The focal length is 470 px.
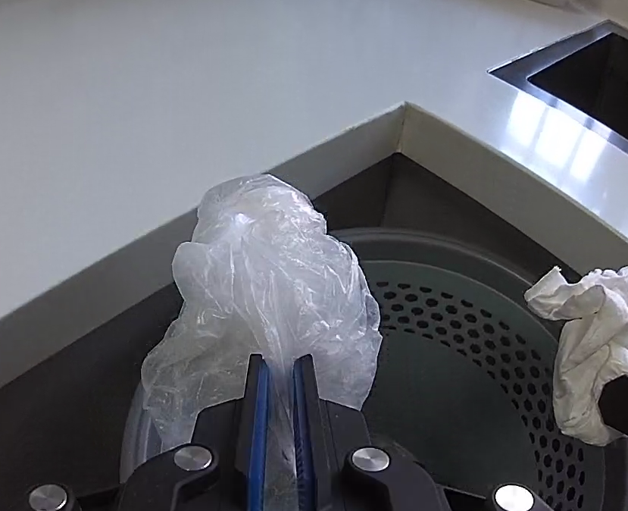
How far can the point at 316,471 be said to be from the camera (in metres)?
0.076

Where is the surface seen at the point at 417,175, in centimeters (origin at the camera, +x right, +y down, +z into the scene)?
(6.9, -5.2, 29.8)

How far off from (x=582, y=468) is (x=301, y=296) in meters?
0.224

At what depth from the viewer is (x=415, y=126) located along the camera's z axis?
0.875 ft

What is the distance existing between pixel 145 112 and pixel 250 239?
154 mm

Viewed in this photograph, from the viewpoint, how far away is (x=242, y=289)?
0.383 ft

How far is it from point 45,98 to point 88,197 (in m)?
0.122

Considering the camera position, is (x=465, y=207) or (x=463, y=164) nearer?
(x=463, y=164)

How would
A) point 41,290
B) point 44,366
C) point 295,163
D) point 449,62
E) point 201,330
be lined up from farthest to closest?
point 449,62, point 295,163, point 44,366, point 41,290, point 201,330

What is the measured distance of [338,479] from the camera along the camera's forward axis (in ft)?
0.251

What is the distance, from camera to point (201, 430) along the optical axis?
9.0cm

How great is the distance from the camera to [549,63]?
13.38 inches

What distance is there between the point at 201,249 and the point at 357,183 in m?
0.171

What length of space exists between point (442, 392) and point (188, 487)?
1.016ft

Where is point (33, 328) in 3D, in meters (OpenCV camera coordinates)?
(-0.111, 0.030, 0.159)

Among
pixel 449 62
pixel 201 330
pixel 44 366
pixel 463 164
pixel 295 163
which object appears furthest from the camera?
pixel 449 62

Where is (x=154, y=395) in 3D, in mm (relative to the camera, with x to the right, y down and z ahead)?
(-47, 42, 128)

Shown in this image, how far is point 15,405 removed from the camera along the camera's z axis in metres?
0.176

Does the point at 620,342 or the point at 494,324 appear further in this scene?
the point at 494,324

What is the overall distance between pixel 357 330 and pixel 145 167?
0.446 feet

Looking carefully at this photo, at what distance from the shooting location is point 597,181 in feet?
0.741

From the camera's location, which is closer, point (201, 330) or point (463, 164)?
point (201, 330)

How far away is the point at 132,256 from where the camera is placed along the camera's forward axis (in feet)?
0.586
